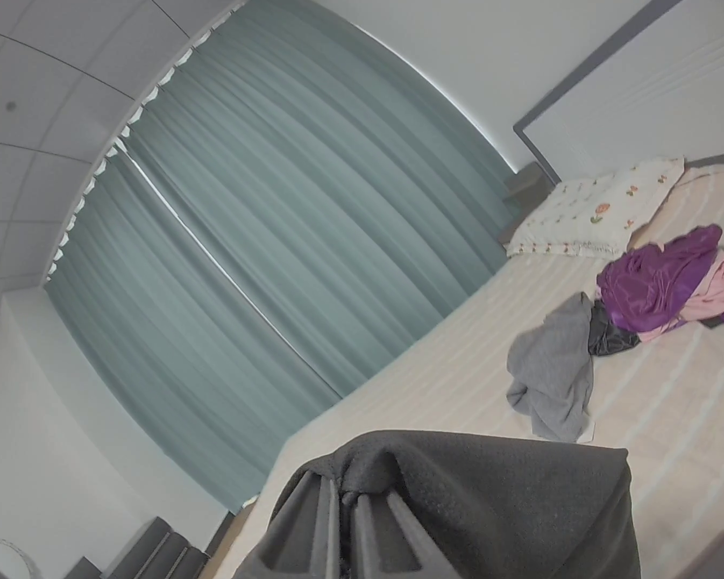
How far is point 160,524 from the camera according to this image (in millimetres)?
1309

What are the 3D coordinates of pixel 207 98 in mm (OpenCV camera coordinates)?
(-992, -1309, 1513)

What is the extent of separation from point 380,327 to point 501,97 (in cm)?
135.7

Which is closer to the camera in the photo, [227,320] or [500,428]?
[500,428]

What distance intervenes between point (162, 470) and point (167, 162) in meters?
2.394

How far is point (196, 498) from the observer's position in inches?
67.22

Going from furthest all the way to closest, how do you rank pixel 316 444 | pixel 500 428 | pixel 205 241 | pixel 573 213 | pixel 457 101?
pixel 205 241 > pixel 457 101 > pixel 316 444 > pixel 573 213 > pixel 500 428

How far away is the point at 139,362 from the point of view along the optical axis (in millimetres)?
1703

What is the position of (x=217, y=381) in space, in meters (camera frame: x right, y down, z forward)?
(-0.993, 0.622, 1.686)

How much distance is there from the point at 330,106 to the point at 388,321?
1.316 metres

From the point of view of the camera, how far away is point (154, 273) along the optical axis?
1632 mm

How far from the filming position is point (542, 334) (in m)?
0.467

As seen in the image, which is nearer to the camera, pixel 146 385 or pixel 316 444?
pixel 316 444

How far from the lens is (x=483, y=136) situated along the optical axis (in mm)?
1493

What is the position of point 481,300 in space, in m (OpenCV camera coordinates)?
(0.497, 0.040, 1.124)

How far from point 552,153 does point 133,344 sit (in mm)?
2865

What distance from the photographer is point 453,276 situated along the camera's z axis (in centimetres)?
157.2

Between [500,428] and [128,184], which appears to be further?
[128,184]

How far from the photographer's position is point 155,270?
1.629 meters

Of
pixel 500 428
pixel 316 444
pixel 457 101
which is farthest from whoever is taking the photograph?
pixel 457 101

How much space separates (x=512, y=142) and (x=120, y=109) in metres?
2.589

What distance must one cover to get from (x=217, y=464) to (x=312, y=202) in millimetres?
2085

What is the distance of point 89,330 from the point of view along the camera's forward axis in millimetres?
1708
